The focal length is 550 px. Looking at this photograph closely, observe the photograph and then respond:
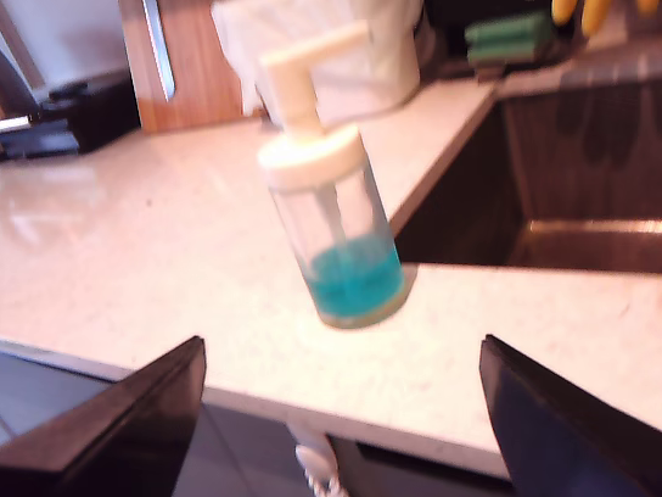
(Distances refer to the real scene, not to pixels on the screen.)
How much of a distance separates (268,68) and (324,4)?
0.386 metres

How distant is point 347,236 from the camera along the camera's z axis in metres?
0.308

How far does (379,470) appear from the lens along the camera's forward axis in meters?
0.290

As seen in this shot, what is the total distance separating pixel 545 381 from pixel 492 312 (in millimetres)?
216

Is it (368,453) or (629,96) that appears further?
(629,96)

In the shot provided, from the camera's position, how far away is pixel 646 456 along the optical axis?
0.264 feet

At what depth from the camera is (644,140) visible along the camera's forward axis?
61.0 cm

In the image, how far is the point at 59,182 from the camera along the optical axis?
34.24 inches

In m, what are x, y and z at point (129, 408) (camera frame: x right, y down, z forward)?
(-0.034, 0.027, 0.095)

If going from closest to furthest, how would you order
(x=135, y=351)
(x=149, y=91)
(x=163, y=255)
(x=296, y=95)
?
(x=296, y=95)
(x=135, y=351)
(x=163, y=255)
(x=149, y=91)

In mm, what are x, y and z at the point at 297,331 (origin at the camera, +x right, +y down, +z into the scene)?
(-21, 53, 353)

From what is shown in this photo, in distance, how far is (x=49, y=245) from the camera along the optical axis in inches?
24.60

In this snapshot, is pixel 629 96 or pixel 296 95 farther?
pixel 629 96

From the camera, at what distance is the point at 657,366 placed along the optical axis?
0.825 feet

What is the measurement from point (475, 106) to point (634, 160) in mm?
192

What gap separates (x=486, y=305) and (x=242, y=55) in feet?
1.665

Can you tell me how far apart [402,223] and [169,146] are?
1.735ft

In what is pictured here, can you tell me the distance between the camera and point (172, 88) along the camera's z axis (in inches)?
35.62

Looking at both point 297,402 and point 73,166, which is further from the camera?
point 73,166

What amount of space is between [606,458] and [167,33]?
0.911 metres

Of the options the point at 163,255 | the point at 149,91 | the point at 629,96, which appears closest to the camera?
the point at 163,255

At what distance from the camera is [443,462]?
0.263 meters

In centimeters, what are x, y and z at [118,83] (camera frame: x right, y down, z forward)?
(-39.5, -30.8, 102.9)
